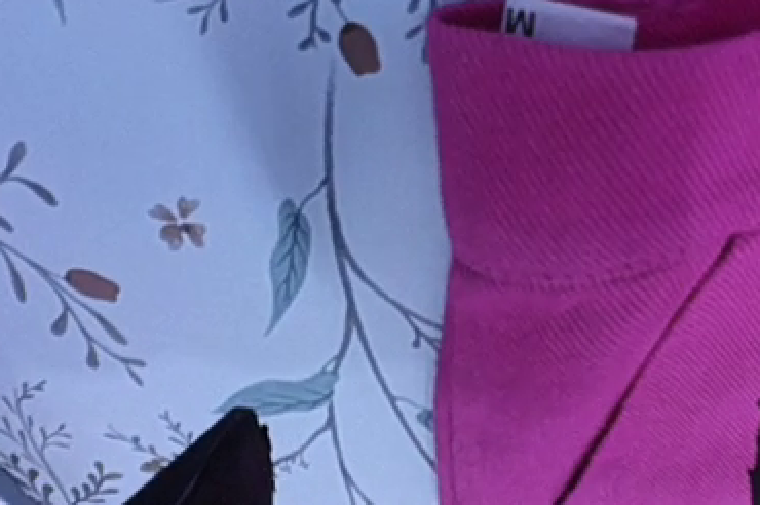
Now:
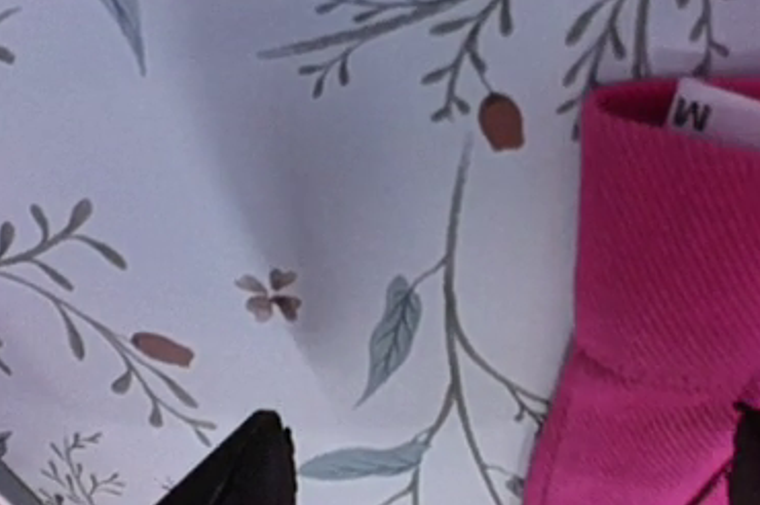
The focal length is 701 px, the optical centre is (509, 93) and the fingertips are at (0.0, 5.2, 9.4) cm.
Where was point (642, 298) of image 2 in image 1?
[493, 194]
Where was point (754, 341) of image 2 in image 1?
[604, 236]
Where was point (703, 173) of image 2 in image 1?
[528, 70]
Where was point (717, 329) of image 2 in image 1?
[565, 222]
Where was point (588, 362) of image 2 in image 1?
[462, 269]
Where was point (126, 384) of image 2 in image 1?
[63, 325]
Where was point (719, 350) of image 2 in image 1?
[573, 245]
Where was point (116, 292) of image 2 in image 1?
[49, 230]
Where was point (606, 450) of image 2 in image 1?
[496, 364]
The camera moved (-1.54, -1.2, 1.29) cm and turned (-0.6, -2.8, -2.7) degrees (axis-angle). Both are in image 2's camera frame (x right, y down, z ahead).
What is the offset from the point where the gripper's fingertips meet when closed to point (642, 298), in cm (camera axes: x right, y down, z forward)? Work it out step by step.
In image 1: (493, 194)
Lens distortion: small
With the camera's turn undone = (493, 194) rotated by (0.6, 2.8, 2.7) degrees = (523, 186)
Disparity in x = 523 - 642 = -119 px
Pixels from centre = 523 - 509 = 14 px
Depth = (focal length * move right - pixels from centre * move ahead) / disparity = (701 * (-1.54) - 14 * 1.29) / (-119) = (-1079.54 - 18.06) / (-119) = -1097.6 / (-119) = 9.2 cm
Right of the camera = (x - centre x) * depth / focal length = (642 - 509) * 9.2 / 701 = 1.7 cm
Down from the camera = (y - centre y) * depth / focal length = (298 - 93) * 9.2 / 701 = 2.7 cm
Offset = (right, down, depth) - fingertips = (1.7, 2.7, 9.2) - (0.0, 5.2, 9.4) = (1.7, -2.5, -0.2) cm
Between the fingers? no
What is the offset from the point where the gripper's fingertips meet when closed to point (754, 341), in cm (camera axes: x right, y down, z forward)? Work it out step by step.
In image 1: (604, 236)
Lens distortion: too large to triangulate
Depth ≈ 9.5 cm
Right of the camera ≈ 3.6 cm
Down from the camera ≈ 3.7 cm
Offset = (right, down, depth) - fingertips = (3.6, 3.7, 9.5) - (0.0, 5.2, 9.4) = (3.6, -1.5, 0.1) cm
Between the fingers? maybe
